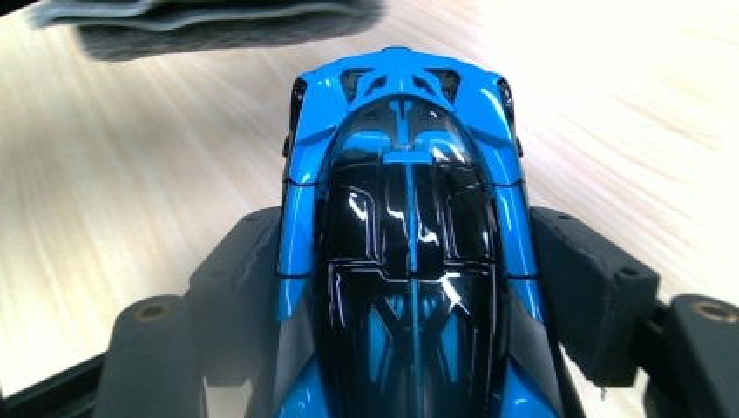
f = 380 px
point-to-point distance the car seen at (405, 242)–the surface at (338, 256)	14 millimetres.
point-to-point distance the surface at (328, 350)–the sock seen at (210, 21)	157 millimetres.
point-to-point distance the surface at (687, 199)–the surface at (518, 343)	179 millimetres.
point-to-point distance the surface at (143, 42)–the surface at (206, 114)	90 millimetres.
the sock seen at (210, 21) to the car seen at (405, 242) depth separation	90 millimetres.
